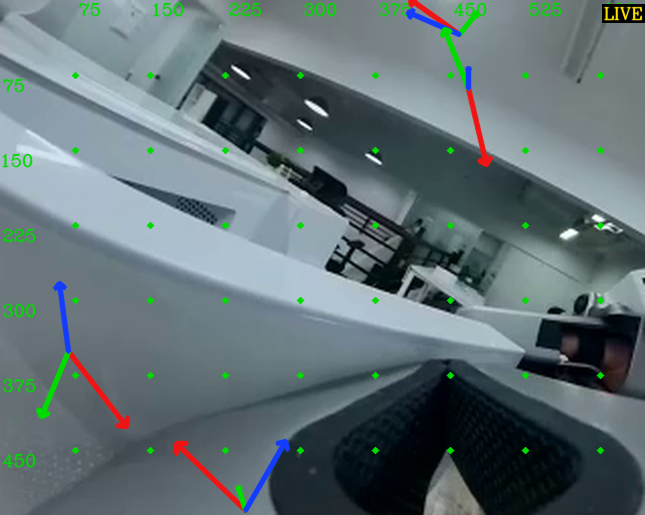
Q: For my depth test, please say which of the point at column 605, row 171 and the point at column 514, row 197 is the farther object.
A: The point at column 514, row 197
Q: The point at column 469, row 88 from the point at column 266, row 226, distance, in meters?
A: 3.43 meters
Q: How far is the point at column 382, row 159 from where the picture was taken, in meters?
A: 4.78 meters
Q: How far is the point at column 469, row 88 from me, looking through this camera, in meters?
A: 2.75 meters
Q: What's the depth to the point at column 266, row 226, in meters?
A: 0.30 meters
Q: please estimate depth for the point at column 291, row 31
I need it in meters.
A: 4.01 meters
